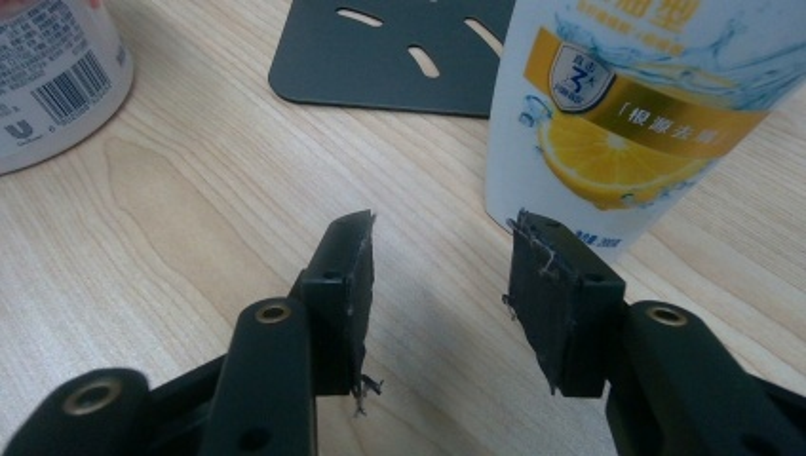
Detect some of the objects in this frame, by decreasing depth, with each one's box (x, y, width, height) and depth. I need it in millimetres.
- black slotted plate: [268, 0, 245, 118]; 184 mm
- white plastic container: [0, 0, 133, 175]; 133 mm
- white plastic container: [487, 0, 319, 260]; 90 mm

